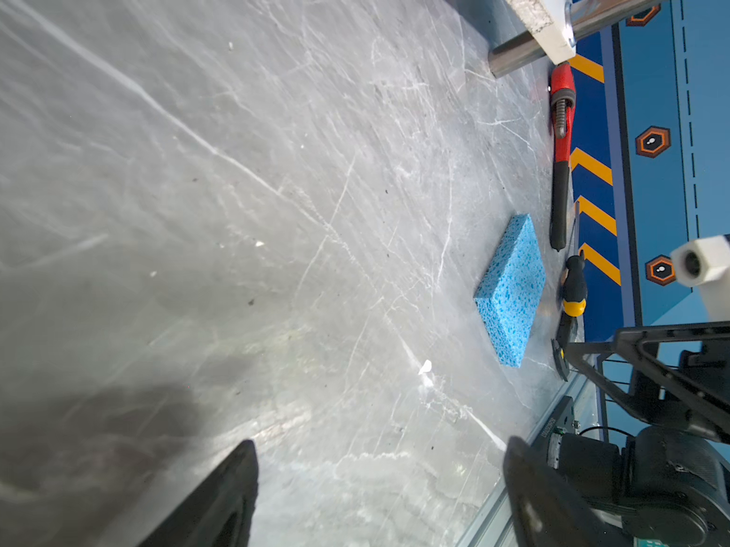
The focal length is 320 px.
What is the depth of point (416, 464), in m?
0.19
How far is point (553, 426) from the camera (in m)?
0.37
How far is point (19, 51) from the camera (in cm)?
7.9
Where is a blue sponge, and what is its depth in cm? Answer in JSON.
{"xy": [508, 296], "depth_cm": 26.3}
